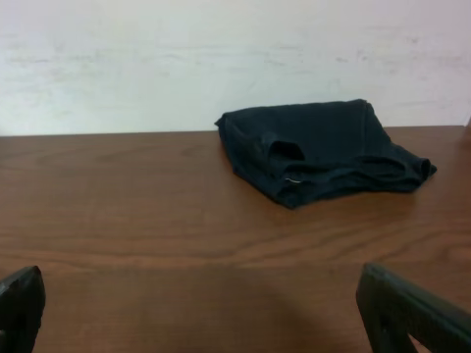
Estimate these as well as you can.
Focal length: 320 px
The navy cloth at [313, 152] sits 16.2 inches from the gripper's fingertips.
